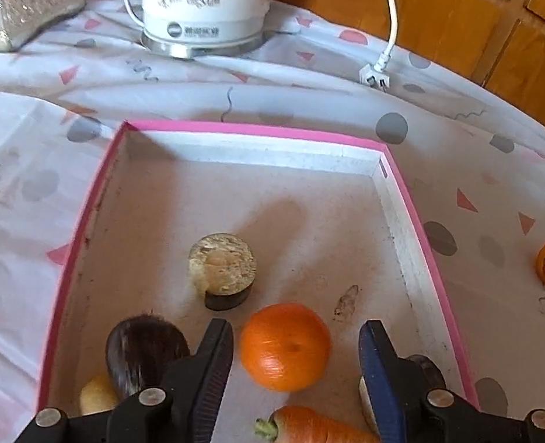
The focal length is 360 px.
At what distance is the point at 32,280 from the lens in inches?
6.63

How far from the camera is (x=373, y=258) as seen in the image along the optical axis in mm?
213

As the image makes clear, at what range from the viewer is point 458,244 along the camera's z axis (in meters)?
0.24

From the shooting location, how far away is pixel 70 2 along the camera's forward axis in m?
0.40

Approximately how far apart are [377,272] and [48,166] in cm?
24.1

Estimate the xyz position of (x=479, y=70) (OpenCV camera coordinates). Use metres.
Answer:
(0.276, -0.207, 0.394)

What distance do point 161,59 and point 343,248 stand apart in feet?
0.88

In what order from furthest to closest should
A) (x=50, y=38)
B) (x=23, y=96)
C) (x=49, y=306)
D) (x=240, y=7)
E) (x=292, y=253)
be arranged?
1. (x=50, y=38)
2. (x=240, y=7)
3. (x=23, y=96)
4. (x=292, y=253)
5. (x=49, y=306)

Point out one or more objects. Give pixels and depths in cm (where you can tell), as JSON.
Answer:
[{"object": "dark brown hairy fruit", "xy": [143, 353]}, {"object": "pink-rimmed tray", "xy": [411, 250], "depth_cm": 20.3}, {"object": "tissue box", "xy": [23, 3]}, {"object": "carrot", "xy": [321, 432], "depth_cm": 12.8}]

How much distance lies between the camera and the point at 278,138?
0.24 m

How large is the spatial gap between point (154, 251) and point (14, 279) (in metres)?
0.09

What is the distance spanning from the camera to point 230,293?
6.33 inches

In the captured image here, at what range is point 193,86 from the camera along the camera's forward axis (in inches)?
11.42

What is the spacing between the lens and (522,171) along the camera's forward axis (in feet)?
1.03

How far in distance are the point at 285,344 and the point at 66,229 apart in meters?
0.15

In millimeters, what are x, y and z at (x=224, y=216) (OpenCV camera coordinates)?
(-29, -3, 216)

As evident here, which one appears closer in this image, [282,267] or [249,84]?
[282,267]

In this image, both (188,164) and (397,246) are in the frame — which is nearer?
(397,246)
